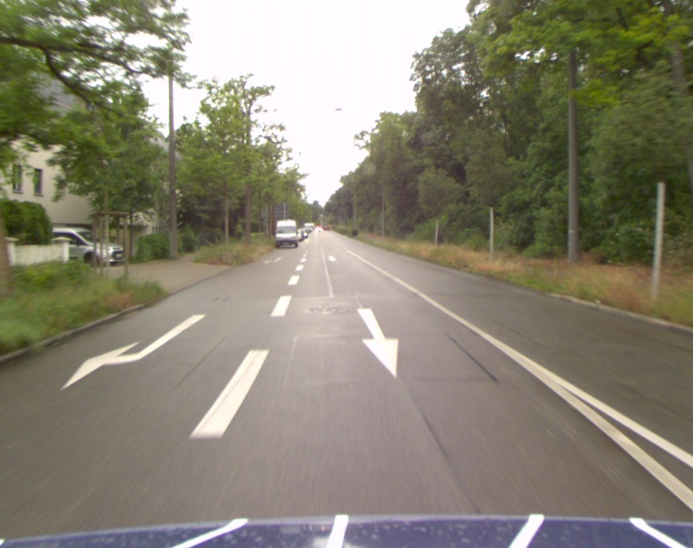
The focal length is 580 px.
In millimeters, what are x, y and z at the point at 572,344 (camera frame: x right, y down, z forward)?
(3253, 993, 8461)

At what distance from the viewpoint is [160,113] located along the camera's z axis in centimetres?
5897

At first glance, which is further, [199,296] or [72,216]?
[72,216]

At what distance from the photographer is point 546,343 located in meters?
8.58

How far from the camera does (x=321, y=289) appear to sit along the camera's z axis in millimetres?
15590

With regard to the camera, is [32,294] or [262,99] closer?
[32,294]

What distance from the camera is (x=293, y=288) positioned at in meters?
16.0

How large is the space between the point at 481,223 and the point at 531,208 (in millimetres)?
13323

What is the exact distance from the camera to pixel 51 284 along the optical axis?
1087 centimetres

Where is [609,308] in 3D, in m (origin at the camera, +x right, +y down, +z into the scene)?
(5.17, 0.66, 11.49)

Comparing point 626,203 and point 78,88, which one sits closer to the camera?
point 78,88

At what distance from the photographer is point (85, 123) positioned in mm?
14232

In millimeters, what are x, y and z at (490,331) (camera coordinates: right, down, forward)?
(2308, 894, 9381)

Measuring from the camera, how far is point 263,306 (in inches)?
493

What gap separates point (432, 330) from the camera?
31.2 ft

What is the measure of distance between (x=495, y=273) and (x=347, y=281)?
16.8 ft

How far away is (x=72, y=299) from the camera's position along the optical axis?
10.8m

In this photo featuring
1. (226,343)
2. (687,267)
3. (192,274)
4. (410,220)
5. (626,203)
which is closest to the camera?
(226,343)

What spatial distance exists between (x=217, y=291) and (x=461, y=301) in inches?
280

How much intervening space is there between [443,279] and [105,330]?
1132 cm

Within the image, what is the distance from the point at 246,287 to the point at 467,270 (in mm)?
9054

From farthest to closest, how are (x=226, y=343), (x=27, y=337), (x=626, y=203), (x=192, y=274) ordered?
(x=626, y=203) → (x=192, y=274) → (x=226, y=343) → (x=27, y=337)

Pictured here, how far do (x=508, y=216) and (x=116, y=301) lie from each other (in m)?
30.7
